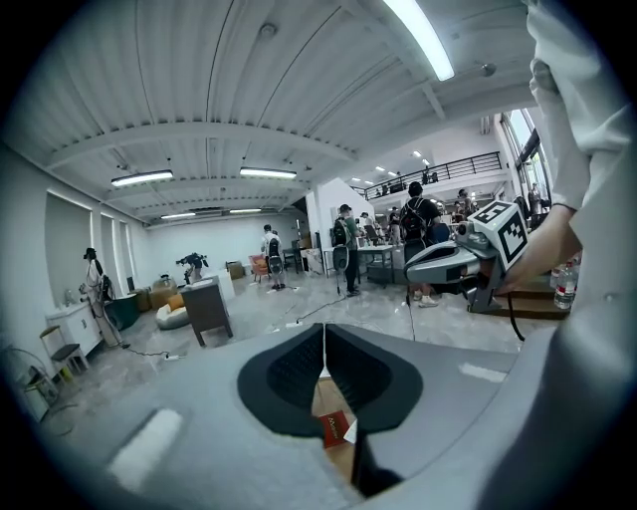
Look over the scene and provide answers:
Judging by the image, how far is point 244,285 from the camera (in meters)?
4.407

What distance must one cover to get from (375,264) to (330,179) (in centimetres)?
250.8

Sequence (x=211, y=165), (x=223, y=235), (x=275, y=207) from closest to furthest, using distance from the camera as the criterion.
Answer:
(x=211, y=165)
(x=223, y=235)
(x=275, y=207)

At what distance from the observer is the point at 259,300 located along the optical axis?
302.5 centimetres

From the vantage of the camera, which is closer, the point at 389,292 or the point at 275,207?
the point at 389,292

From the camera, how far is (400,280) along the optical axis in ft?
9.309

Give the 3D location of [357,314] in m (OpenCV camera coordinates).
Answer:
(0.544, 0.895, 2.029)

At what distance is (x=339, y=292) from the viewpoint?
2966 millimetres

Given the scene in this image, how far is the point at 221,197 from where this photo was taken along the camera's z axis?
4.382 metres

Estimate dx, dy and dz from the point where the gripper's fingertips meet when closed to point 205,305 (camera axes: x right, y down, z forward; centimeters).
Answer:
(-142.7, 61.0, 143.3)

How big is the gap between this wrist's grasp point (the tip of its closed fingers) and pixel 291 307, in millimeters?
2669

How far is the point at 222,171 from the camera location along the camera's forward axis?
281.9cm

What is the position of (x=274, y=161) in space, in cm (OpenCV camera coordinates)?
(-100.6, -198.9, 294.4)

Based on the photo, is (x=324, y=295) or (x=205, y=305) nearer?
(x=205, y=305)

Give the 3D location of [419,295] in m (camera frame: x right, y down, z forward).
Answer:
(1.535, 0.670, 2.023)

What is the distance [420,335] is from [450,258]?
1700 mm

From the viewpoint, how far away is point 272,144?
2.304 m

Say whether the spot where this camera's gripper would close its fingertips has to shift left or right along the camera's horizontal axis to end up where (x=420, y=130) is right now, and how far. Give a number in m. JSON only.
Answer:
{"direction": "right", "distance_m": 1.666}

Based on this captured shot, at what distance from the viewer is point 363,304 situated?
2295mm

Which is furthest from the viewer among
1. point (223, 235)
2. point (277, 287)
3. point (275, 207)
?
point (275, 207)

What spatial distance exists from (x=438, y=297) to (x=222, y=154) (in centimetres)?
444.9

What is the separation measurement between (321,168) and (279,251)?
7.928 ft

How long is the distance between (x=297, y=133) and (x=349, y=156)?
4.137ft

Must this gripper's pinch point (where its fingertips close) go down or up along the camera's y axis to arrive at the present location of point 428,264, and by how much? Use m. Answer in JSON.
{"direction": "up", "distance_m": 0.036}

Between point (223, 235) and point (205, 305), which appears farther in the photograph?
point (223, 235)

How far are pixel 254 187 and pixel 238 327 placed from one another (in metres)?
3.928

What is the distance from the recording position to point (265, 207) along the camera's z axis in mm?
5716
